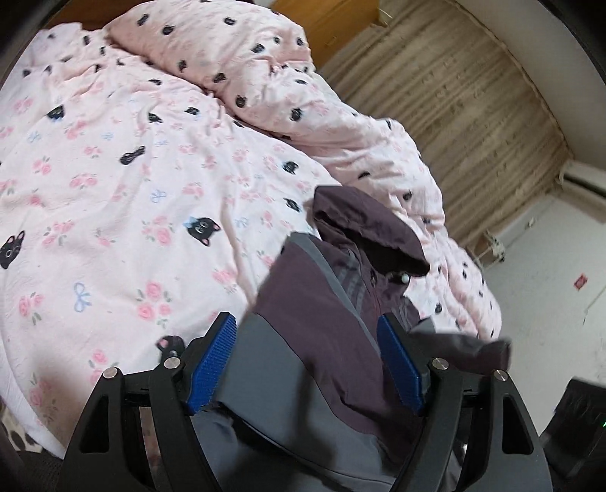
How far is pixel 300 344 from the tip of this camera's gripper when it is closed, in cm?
3.2

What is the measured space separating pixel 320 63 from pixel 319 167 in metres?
1.904

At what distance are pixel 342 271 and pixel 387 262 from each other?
0.135m

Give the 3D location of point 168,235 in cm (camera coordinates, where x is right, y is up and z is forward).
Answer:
(-10.4, 1.5, 15.6)

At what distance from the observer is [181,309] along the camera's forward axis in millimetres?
130

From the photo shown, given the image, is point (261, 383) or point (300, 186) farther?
point (300, 186)

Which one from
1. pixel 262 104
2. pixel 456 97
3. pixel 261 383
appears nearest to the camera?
pixel 261 383

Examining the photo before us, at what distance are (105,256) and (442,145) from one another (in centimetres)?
227.2

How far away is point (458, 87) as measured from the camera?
130.0cm

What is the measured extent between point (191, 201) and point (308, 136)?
0.341 meters

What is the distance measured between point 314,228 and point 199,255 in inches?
7.79

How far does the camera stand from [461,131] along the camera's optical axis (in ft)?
4.922

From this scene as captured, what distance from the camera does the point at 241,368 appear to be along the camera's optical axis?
0.109 m

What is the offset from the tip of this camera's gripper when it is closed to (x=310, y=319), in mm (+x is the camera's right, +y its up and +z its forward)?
(5, -15, 42)

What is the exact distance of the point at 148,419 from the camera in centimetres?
7.7

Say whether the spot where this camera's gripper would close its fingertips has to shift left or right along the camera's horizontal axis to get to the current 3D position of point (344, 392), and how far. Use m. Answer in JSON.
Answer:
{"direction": "right", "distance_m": 0.031}

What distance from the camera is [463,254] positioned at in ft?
2.724

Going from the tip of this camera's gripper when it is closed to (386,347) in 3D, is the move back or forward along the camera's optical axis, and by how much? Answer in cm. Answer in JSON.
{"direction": "back", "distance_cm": 3.4}

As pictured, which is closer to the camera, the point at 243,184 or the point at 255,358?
the point at 255,358

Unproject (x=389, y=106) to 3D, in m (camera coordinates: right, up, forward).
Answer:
(0.758, 1.311, 1.637)

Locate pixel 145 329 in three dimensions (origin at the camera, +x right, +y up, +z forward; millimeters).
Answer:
(-90, -43, 105)

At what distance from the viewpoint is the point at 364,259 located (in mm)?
358

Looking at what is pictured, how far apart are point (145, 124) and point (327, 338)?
329 mm

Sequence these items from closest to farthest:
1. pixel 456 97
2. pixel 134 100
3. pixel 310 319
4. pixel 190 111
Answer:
pixel 310 319, pixel 134 100, pixel 190 111, pixel 456 97

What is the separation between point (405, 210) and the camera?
1.597 feet

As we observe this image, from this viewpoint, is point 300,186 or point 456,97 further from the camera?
point 456,97

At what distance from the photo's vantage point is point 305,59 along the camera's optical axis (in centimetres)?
60.2
